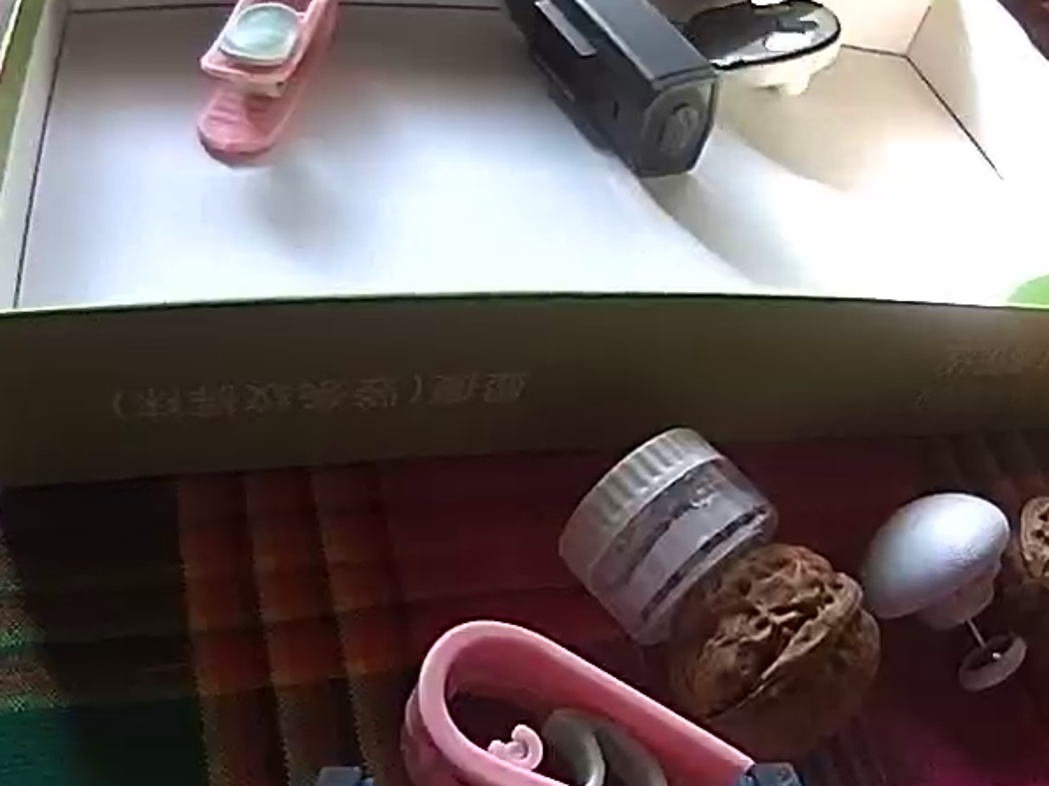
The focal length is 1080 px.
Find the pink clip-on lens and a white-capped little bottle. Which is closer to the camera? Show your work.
Pink clip-on lens: pixel (268, 60), depth ≈ 18.6 cm
White-capped little bottle: pixel (662, 515), depth ≈ 14.3 cm
Compare the depths: 14.3 < 18.6
Answer: white-capped little bottle
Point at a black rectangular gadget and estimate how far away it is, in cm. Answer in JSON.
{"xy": [610, 69], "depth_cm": 21.3}
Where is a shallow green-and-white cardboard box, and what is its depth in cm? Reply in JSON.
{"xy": [557, 366], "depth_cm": 15.6}
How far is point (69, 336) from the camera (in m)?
0.127
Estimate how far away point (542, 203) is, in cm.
21.2
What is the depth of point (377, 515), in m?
0.160
